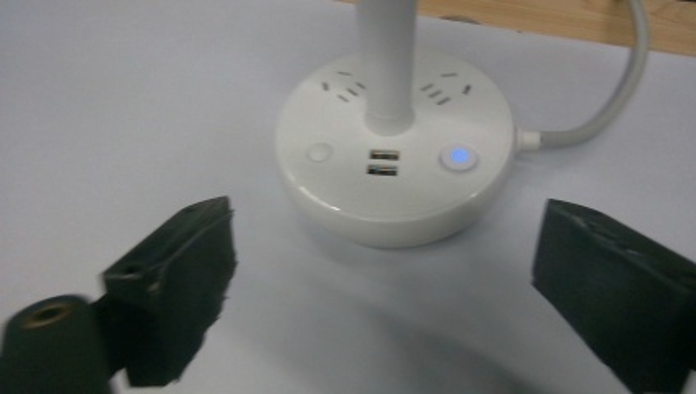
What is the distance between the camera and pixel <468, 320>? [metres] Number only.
0.149
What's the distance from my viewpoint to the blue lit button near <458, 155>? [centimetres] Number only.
15.9
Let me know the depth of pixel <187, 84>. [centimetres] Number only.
25.5
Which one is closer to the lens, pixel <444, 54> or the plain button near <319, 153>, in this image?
plain button near <319, 153>
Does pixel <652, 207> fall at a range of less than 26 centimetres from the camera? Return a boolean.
true
